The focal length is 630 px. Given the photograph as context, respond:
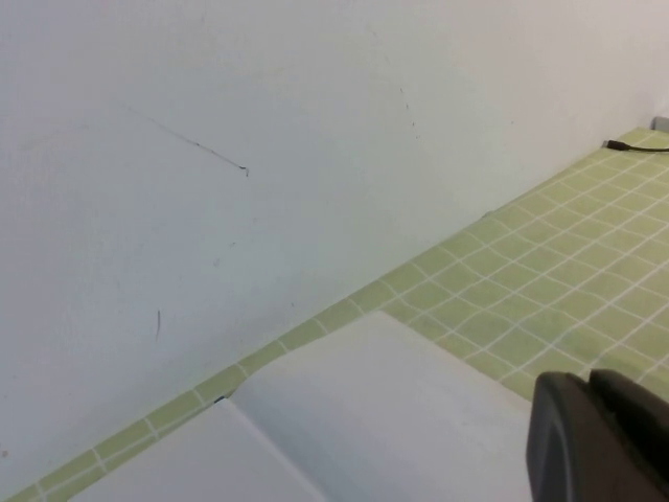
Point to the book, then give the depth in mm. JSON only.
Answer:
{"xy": [344, 418], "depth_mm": 546}

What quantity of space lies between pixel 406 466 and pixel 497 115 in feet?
1.551

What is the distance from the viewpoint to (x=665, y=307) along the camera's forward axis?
67.1cm

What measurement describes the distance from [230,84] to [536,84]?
1.523 feet

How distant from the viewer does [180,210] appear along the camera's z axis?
53.2cm

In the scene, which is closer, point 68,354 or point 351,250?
point 68,354

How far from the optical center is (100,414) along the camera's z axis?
0.569m

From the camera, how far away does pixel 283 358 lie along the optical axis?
0.628m

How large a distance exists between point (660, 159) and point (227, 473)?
0.830 meters

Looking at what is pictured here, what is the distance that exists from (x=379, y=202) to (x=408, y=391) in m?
0.230

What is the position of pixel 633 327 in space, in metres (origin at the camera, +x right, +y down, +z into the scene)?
(0.310, 0.070, 0.650)

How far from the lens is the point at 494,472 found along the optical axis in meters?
0.484

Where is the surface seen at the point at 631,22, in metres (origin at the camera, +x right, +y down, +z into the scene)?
(0.427, -0.336, 0.901)

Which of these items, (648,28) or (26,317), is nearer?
(26,317)

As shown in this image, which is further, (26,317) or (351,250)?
(351,250)

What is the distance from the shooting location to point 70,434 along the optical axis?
556mm

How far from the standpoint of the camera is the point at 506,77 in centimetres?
76.8

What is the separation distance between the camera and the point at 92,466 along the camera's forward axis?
552 mm
